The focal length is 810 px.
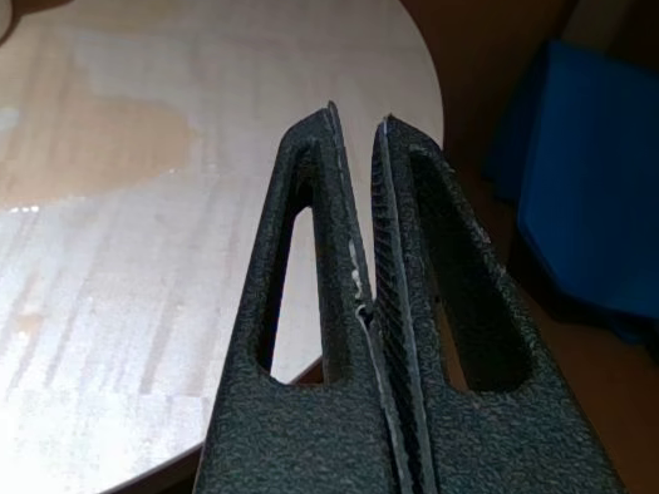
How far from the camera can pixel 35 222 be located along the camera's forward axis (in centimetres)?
37.7

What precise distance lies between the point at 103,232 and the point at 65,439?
0.346 feet

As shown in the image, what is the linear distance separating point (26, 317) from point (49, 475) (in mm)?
74

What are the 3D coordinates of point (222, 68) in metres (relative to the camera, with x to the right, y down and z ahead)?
(-0.064, -0.107, 0.472)

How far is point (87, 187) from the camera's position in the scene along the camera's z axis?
39.6 cm

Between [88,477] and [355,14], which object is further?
[355,14]

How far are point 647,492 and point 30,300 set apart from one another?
0.476 m

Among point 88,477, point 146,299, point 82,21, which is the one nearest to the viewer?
point 88,477

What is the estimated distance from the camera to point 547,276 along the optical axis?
71.9 centimetres

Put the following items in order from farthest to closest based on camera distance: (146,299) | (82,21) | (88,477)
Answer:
1. (82,21)
2. (146,299)
3. (88,477)

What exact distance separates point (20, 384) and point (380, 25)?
1.046 feet

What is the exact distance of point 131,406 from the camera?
318mm

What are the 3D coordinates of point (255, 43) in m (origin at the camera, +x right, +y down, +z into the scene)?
(-0.047, -0.127, 0.491)

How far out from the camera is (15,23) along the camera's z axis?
48.5 cm

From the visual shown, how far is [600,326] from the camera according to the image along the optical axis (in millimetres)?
716

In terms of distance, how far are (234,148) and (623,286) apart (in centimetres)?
41.3

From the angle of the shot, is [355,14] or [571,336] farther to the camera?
[571,336]

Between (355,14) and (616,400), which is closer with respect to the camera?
(355,14)

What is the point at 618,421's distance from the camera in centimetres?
65.6

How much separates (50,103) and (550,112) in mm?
445

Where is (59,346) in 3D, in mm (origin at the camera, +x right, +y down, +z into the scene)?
(-111, 41, 333)

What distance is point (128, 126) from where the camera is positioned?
1.410ft

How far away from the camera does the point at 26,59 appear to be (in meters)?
0.460
